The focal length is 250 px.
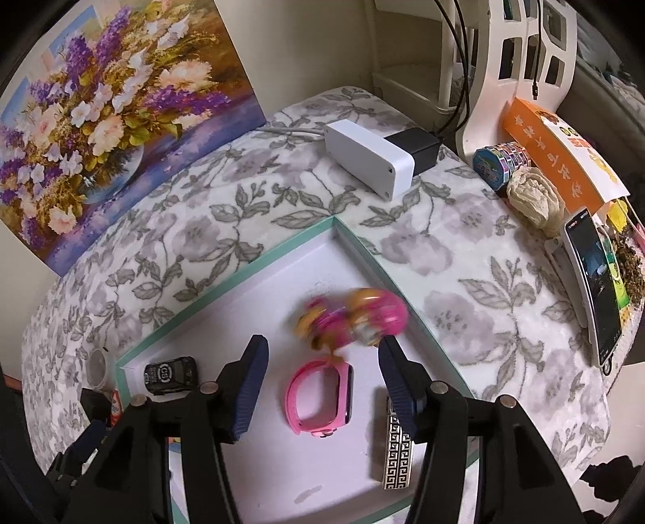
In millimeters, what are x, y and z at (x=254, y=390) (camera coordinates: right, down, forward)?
(-27, 46, 90)

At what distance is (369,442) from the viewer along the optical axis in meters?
0.16

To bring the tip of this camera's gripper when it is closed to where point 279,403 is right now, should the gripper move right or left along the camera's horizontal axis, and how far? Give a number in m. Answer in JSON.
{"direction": "left", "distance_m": 0.035}

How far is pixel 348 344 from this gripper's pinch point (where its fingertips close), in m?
0.07

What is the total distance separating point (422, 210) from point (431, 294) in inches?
3.54

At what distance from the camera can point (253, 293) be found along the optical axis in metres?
0.23

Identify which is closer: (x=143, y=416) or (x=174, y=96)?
(x=143, y=416)

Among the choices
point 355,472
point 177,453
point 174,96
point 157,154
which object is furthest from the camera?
point 157,154

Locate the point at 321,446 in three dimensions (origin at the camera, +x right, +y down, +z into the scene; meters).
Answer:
(0.000, 0.134, 0.162)

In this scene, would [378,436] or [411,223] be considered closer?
[378,436]

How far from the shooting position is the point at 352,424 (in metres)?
0.17

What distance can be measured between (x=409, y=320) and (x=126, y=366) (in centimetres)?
29.6

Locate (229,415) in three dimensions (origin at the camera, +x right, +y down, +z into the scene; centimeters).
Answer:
(-2.9, 4.4, 6.6)

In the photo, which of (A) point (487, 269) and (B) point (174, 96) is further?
(B) point (174, 96)

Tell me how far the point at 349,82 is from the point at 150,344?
55.6 centimetres

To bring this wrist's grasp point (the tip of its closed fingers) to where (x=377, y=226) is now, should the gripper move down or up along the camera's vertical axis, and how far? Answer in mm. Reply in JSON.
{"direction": "up", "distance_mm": 86}

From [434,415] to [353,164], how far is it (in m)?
0.25

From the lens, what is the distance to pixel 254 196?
10.94 inches

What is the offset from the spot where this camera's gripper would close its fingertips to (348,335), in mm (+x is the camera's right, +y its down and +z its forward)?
(18, 5, 42)

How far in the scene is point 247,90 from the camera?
29.0cm

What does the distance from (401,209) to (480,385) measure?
0.602 ft

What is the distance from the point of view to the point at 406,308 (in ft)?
0.57

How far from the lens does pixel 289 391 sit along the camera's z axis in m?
0.17

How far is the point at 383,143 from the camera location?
216 mm

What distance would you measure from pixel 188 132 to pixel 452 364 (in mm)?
446

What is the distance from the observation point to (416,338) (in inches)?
7.09

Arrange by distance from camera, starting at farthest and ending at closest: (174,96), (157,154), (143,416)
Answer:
(157,154) > (174,96) > (143,416)
